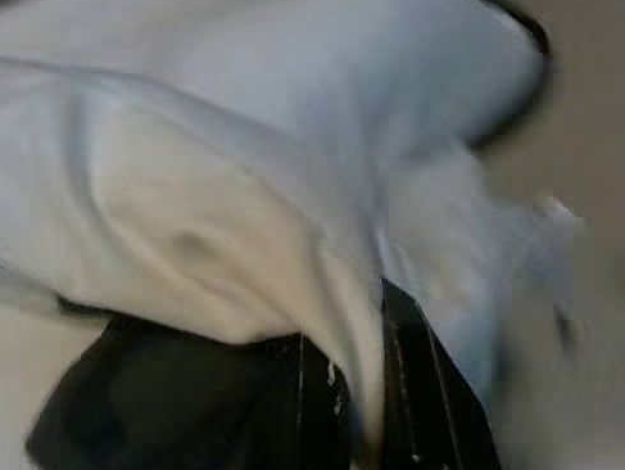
Input: Tell me how far into the scene the spot at 248,310 sits, measured from the camera.
[A] 44.6 cm
[B] 97.2 cm
[C] 20.5 cm
[D] 9.4 cm
Output: [D]
Input: Need depth of the spot at 370,448 from the camera.
[A] 16.7 cm
[B] 8.0 cm
Output: [B]
Input: So how far away from us is the spot at 365,416 in this picture?
[A] 17.5 cm
[B] 1.7 cm
[C] 8.0 cm
[D] 3.7 cm
Output: [C]
Input: What distance separates the spot at 352,411 from the camera?
[A] 5.0 cm
[B] 8.0 cm
Output: [B]
Input: Straight-line distance, the spot at 249,252 to the spot at 365,416?
[A] 3.3 cm
[B] 1.9 cm
Output: [A]
Input: For this image, determine the depth of the spot at 389,421.
[A] 17.1 cm
[B] 7.8 cm
Output: [B]
